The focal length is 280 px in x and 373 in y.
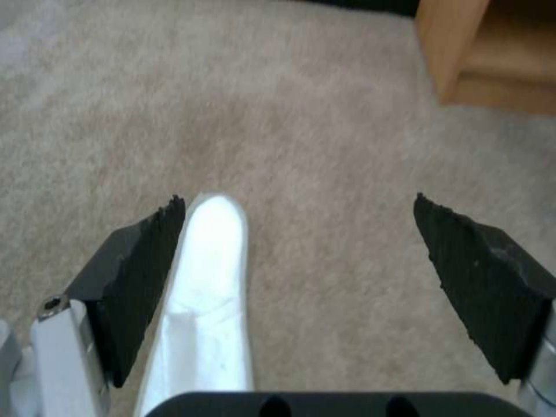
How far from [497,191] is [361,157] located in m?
0.212

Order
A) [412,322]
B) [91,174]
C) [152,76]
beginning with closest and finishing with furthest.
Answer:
[412,322] < [91,174] < [152,76]

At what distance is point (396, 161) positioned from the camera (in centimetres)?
47.1

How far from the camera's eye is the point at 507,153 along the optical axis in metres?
0.487

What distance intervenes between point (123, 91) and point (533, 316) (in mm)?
632

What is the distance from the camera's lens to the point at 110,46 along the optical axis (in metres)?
0.634

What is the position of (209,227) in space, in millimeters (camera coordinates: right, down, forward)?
(-87, 19, 349)

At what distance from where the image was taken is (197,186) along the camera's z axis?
42.8 centimetres

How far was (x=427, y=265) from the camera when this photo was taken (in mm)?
370

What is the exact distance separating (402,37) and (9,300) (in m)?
0.829

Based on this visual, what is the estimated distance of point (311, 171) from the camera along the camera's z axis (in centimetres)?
45.2

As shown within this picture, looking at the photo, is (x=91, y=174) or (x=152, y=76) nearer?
(x=91, y=174)

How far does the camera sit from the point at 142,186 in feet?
1.393

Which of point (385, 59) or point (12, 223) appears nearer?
point (12, 223)

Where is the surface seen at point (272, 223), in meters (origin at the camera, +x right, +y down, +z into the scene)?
(-0.010, 0.017, 0.398)

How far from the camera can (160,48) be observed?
25.13 inches

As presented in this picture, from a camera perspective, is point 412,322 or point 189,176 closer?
point 412,322

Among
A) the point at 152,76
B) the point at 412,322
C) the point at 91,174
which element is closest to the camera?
the point at 412,322

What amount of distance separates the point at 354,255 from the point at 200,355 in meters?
0.212

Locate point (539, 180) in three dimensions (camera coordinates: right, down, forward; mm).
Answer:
(418, -31, 455)

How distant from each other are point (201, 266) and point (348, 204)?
0.222 metres

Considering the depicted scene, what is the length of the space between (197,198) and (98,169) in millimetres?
168

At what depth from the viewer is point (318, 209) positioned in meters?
0.414
